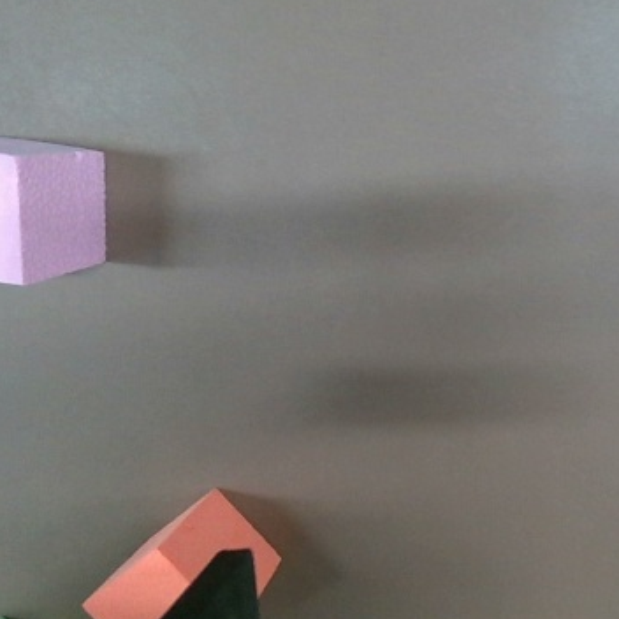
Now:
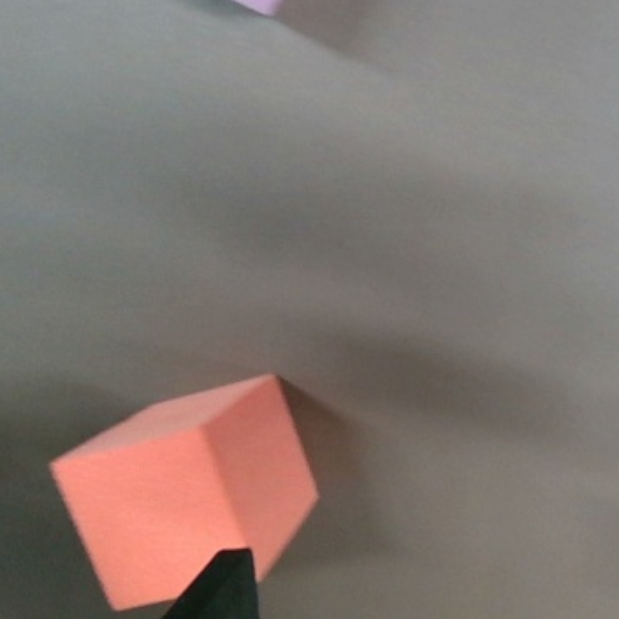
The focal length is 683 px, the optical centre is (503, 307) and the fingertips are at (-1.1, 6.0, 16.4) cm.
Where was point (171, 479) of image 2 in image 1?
[153, 587]
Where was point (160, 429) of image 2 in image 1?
[139, 558]
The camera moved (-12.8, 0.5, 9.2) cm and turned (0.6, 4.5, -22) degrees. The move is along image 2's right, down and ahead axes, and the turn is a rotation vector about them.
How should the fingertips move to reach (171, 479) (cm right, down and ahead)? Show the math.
In image 1: (153, 587)
Lens distortion: small
Without the rotation = (153, 587) rotated by (-0.6, -4.5, 22) degrees = (-5, 439)
Parallax in x = -5 - 171 = -176 px
Pixels from centre = -5 - 503 = -508 px
Depth = (focal length * move right - pixels from centre * move ahead) / parallax = (683 * (-12.8) - (-508) * 9.2) / (-176) = (-8742.4 - (-4673.6)) / (-176) = -4068.8 / (-176) = 23.1 cm
Right of the camera ~ -11.4 cm
Down from the camera ~ 5.9 cm
Offset = (right, down, depth) - fingertips = (-11.4, 5.9, 23.1) - (-1.1, 6.0, 16.4) = (-10.3, -0.1, 6.7) cm
Would the fingertips close on that exact spot? no
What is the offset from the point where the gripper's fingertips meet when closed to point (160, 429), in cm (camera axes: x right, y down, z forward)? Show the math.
In image 1: (139, 558)
Lens distortion: small
Without the rotation = (139, 558) rotated by (-0.6, -4.5, 22) degrees = (-7, 405)
Parallax in x = -7 - 160 = -167 px
Pixels from centre = -7 - 503 = -510 px
Depth = (focal length * move right - pixels from centre * move ahead) / parallax = (683 * (-12.8) - (-510) * 9.2) / (-167) = (-8742.4 - (-4692)) / (-167) = -4050.4 / (-167) = 24.3 cm
Right of the camera = (x - centre x) * depth / focal length = (160 - 503) * 24.3 / 683 = -12.2 cm
Down from the camera = (y - centre y) * depth / focal length = (429 - 307) * 24.3 / 683 = 4.3 cm
Offset = (right, down, depth) - fingertips = (-12.2, 4.3, 24.3) - (-1.1, 6.0, 16.4) = (-11.1, -1.7, 7.9) cm
Would the fingertips close on that exact spot? no
